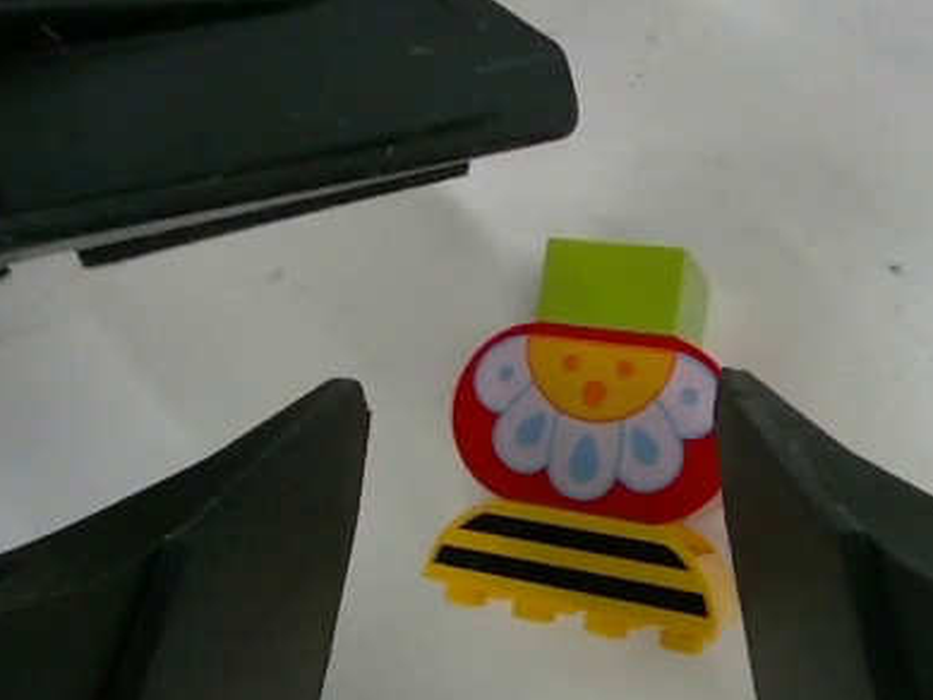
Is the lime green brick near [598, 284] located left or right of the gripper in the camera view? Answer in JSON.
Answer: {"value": "right"}
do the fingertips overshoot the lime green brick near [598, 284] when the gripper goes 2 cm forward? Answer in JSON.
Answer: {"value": false}
